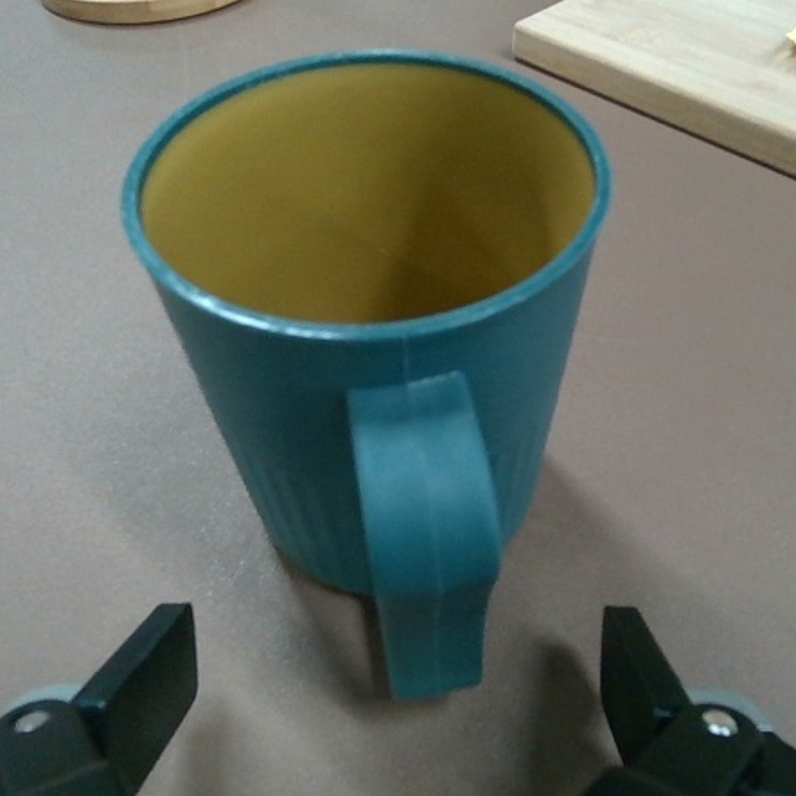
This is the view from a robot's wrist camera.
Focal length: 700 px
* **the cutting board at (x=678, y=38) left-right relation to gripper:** right
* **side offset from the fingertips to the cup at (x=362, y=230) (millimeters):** left 10
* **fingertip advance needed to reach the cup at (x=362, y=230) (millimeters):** 20
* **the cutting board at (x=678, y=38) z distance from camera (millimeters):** 334
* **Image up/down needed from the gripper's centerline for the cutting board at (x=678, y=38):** up
